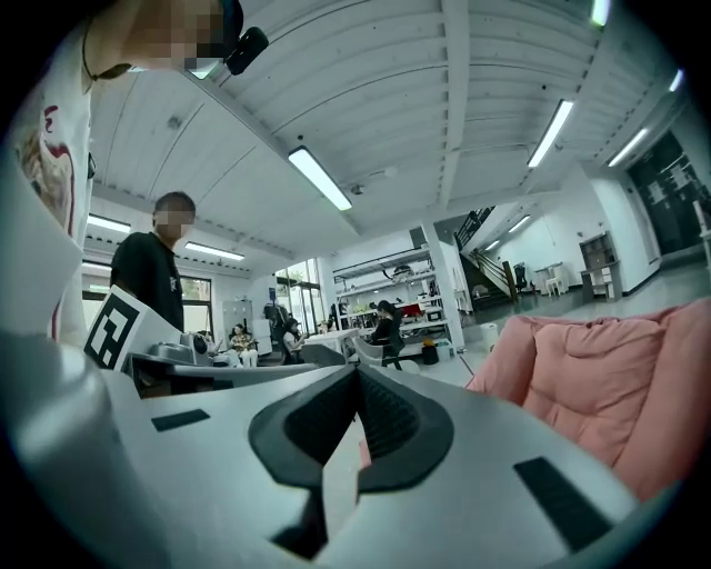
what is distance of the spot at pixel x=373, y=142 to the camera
roughly 1.689 m
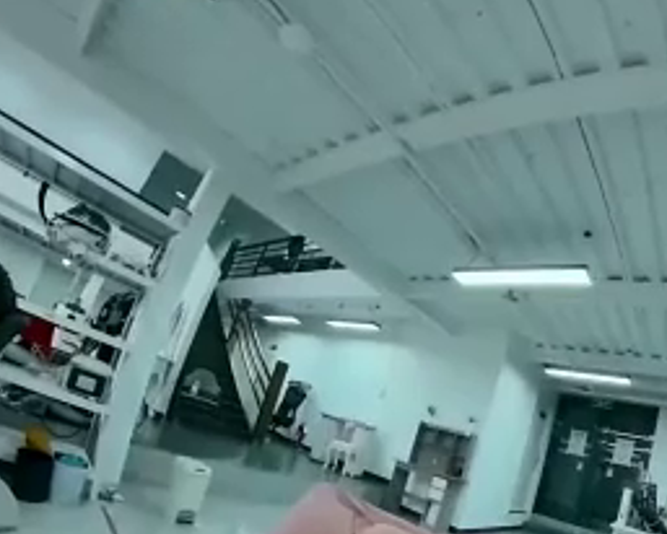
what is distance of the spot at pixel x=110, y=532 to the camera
roughly 1.869 m
